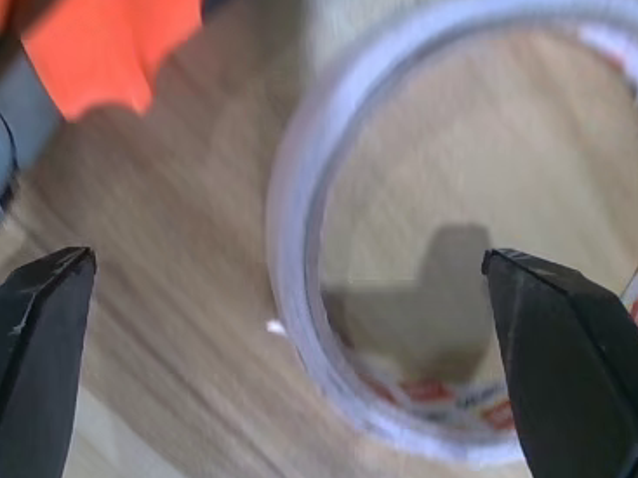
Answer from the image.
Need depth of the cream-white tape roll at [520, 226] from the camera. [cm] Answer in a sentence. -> Along the camera's viewing axis, the cream-white tape roll at [520, 226] is 13.6 cm out.
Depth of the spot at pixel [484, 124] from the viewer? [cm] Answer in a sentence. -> The camera sees the spot at pixel [484, 124] at a depth of 12.7 cm.
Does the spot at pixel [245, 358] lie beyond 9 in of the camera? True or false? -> False.
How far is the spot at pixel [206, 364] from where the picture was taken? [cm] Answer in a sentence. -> The spot at pixel [206, 364] is at a depth of 13.4 cm.
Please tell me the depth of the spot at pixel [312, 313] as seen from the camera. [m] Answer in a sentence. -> Relative to the camera, the spot at pixel [312, 313] sits at a depth of 0.131 m.
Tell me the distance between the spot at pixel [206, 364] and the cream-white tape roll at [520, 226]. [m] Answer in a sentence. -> Taking depth into account, the spot at pixel [206, 364] and the cream-white tape roll at [520, 226] are 0.065 m apart.
